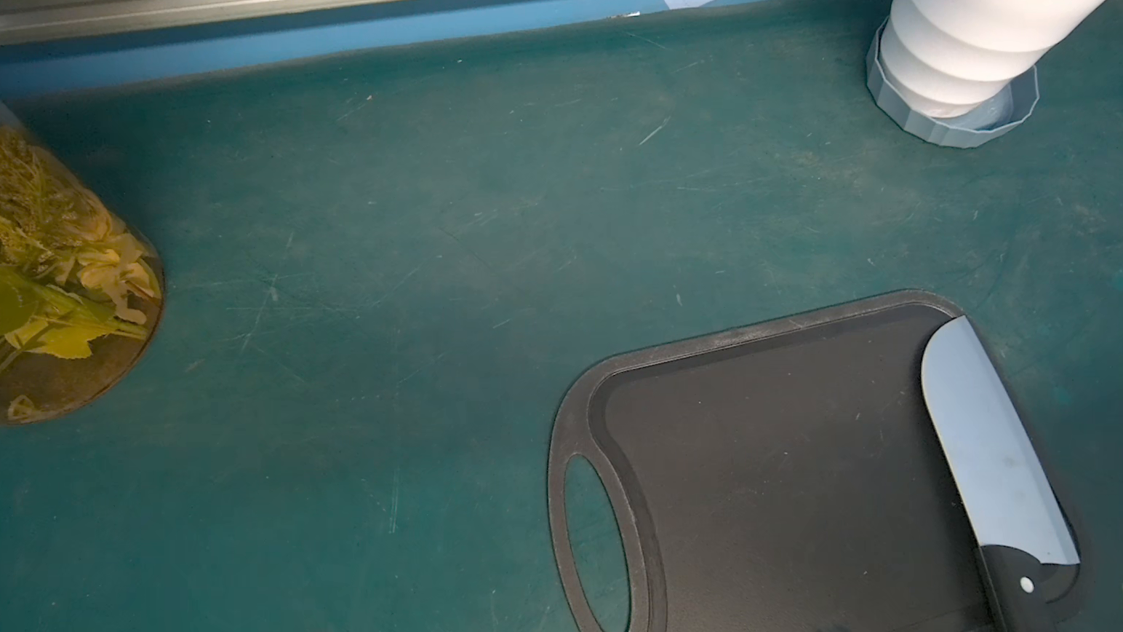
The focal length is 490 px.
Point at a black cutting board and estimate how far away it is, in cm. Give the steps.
Pixel: (755, 438)
Edge pixels: (559, 570), (953, 481)
Apparent span = sqrt((953 - 559)**2 + (570 - 481)**2) = 404 px
Real span ~ 24.5 cm
Depth = focal length * real span / apparent span = 490 * 24.5 / 404 = 29.7 cm
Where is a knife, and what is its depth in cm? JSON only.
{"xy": [998, 472], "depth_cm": 29.6}
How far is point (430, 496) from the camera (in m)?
0.283
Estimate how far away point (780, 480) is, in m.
0.293
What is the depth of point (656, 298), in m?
0.329
